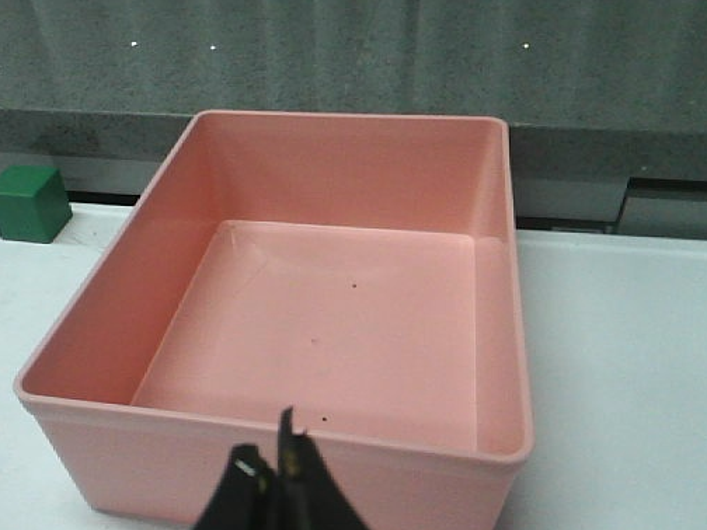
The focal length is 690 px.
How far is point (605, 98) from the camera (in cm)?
54.6
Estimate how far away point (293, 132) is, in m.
0.549
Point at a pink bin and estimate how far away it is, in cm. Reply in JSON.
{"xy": [314, 262], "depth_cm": 56.0}
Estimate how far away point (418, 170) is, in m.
0.546
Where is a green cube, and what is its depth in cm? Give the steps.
Position in the image: (28, 202)
Edges: (28, 166), (28, 240)
Span in pixels = 240 − 166 = 74 px
Real span ≈ 6.6 cm
Distance = focal length × real span ÷ span in pixels = 690 × 6.6 ÷ 74 = 61.5 cm
